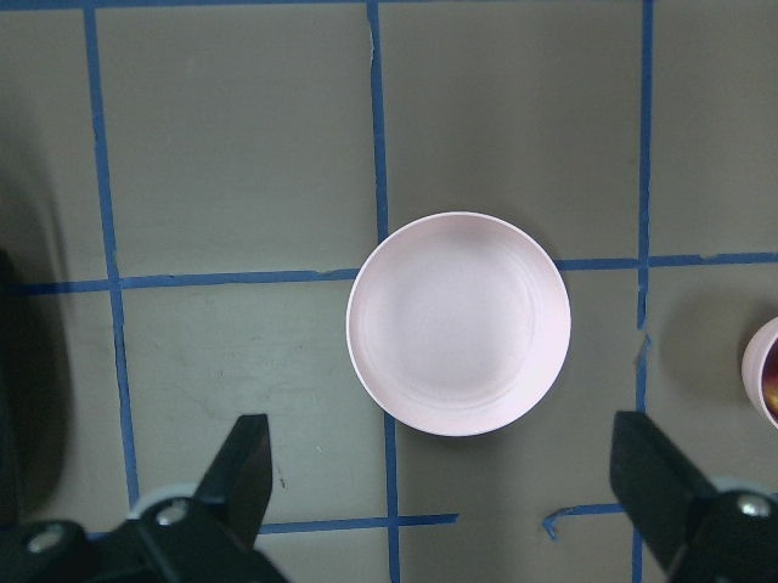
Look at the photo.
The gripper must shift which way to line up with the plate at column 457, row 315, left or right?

right

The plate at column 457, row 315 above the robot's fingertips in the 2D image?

yes

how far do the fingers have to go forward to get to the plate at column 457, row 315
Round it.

14 inches

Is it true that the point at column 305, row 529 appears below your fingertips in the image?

yes

